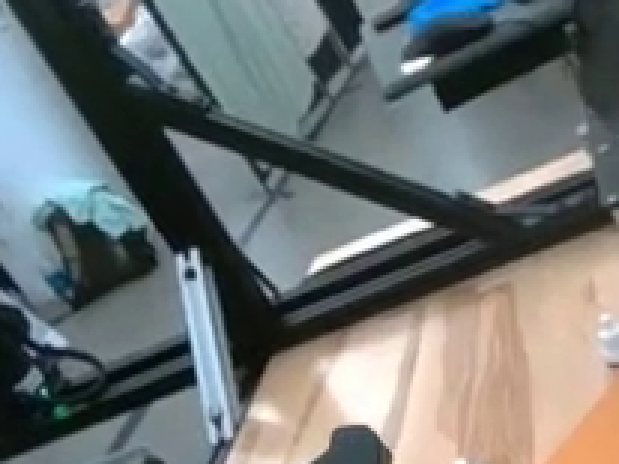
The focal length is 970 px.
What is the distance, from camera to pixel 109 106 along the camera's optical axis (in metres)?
0.75

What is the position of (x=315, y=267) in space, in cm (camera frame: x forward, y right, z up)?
(88.7, 0.9, -3.3)

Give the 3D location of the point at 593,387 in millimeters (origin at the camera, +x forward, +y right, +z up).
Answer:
(527, 160, -88)

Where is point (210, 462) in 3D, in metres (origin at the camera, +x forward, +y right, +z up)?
(0.690, -0.065, -0.159)

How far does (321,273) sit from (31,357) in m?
0.26

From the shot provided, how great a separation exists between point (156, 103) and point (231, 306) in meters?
0.17

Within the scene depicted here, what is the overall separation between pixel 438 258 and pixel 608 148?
0.533 feet

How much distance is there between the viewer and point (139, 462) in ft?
9.35

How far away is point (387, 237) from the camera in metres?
0.87

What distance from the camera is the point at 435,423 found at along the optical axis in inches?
22.97

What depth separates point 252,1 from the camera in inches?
169.88

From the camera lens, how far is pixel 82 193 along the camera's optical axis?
4262mm

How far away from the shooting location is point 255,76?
427.0 cm

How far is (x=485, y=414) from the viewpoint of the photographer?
0.56 metres

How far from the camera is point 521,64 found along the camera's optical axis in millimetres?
1158
